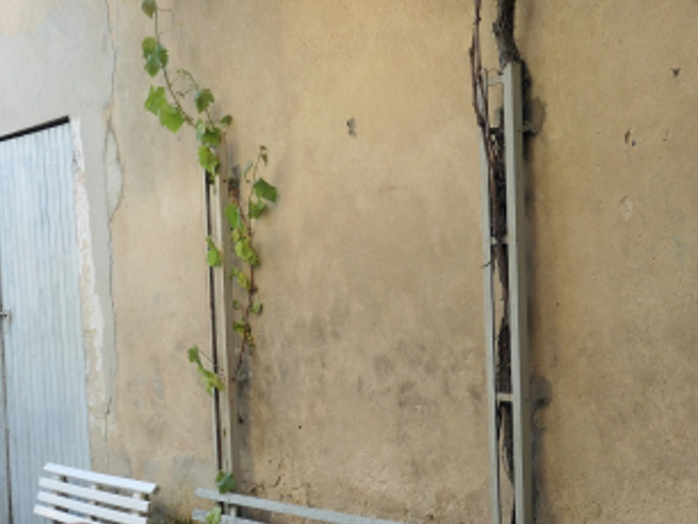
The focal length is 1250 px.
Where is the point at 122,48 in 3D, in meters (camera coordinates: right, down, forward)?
(-1.29, -1.21, 7.38)

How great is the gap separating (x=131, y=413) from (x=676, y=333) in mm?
4108

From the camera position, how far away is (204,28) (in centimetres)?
671

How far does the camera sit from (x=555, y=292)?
14.9 feet

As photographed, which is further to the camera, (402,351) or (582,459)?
(402,351)

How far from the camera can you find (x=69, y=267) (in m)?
8.04

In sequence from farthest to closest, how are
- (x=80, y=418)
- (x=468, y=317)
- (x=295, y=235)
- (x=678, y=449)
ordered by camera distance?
(x=80, y=418)
(x=295, y=235)
(x=468, y=317)
(x=678, y=449)

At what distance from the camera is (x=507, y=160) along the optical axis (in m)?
4.62

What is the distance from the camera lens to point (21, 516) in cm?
864

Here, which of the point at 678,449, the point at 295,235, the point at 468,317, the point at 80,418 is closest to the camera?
the point at 678,449

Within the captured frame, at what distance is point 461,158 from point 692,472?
160cm

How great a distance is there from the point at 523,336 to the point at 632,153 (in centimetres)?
80

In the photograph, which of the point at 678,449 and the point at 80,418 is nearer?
the point at 678,449

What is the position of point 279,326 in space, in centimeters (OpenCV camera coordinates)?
(-34, 32, 613)

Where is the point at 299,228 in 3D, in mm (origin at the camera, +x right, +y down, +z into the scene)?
(-227, -151, 5955)

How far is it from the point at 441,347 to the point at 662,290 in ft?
3.96

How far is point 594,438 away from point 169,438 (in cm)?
322

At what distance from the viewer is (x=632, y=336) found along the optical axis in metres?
4.21

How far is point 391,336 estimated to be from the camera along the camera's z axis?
537 centimetres

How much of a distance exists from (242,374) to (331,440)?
845 mm

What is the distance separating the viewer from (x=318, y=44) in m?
5.82

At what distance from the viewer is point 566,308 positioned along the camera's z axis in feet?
14.7

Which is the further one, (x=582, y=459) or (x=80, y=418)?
(x=80, y=418)
